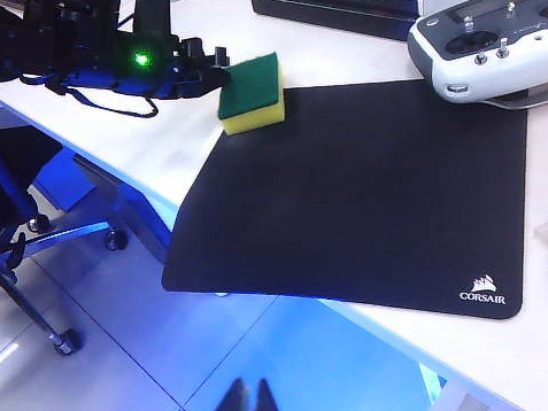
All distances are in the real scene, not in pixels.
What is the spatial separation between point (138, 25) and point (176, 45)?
4.3 cm

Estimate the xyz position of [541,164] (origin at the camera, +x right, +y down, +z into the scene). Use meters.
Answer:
(0.220, -0.033, 0.420)

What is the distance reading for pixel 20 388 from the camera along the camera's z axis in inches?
57.06

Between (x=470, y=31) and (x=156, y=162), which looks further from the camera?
(x=156, y=162)

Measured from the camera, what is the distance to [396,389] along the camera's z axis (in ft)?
3.662

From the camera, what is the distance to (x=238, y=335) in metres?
1.328

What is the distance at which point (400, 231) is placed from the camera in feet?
1.374

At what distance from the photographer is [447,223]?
0.409m

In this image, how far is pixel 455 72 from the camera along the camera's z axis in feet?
1.475

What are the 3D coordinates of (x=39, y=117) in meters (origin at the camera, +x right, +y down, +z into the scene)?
(-0.338, -0.128, 0.771)

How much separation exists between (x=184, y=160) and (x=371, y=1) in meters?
0.292

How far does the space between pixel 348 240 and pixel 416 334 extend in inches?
3.86

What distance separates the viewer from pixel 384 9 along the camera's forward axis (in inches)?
23.87

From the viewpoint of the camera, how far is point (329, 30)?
0.674m

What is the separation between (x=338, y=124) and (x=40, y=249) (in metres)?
1.412

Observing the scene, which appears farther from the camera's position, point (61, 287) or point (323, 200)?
point (61, 287)

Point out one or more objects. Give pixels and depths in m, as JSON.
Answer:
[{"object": "sponge", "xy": [253, 94], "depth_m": 0.571}]

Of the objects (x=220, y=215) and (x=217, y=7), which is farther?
(x=217, y=7)
